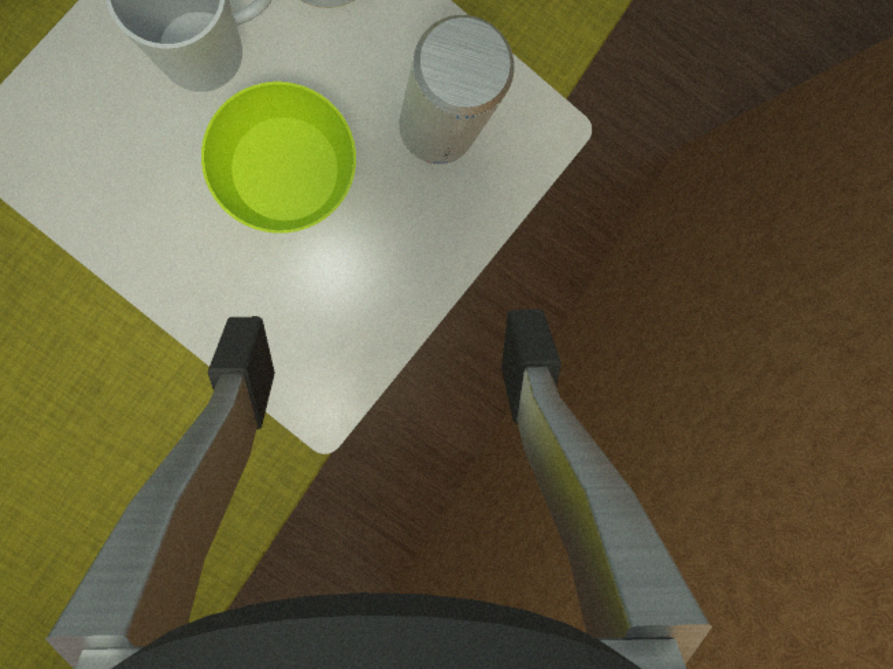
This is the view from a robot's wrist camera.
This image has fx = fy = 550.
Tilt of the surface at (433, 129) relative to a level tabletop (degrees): 90
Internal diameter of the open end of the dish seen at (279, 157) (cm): 11.2
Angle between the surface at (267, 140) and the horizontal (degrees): 0
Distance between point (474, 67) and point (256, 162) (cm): 19.5
